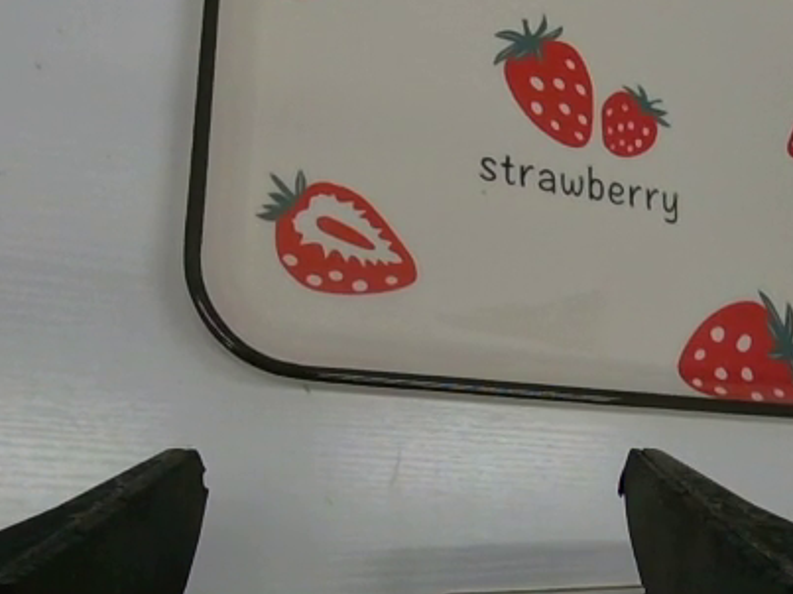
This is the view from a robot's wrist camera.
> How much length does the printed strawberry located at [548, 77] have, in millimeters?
Estimated 61 mm.
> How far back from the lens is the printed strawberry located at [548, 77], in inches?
The depth is 14.3 in.
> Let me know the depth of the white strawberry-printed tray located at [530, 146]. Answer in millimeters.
It's about 354 mm away.
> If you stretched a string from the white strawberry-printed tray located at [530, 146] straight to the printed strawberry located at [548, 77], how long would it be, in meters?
~0.038 m
